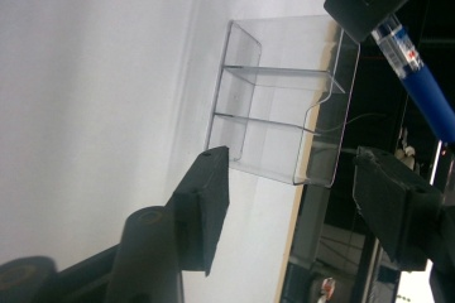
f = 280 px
Can I get the width of the organizer (inches)? Round it.
Edge to edge, the organizer spans 5 inches.

which of the blue pen and the organizer does the camera see from farther away
Comparing the blue pen with the organizer, the object at greater depth is the organizer.

